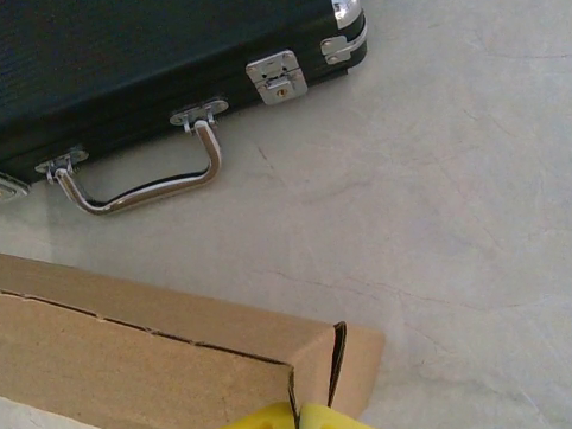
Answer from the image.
### Is the width of the metal latch @ 278,77 above 6 cm? Return JSON.
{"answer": false}

### Where along the depth axis is the cardboard @ 159,366, counting from the camera? Measure in cm. Round it. Return JSON.
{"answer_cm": 11}

### Find the real distance, not the image one, between the metal handle @ 59,171 and the metal latch @ 278,77. Measure in cm. Round it. Return JSON.
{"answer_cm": 15}

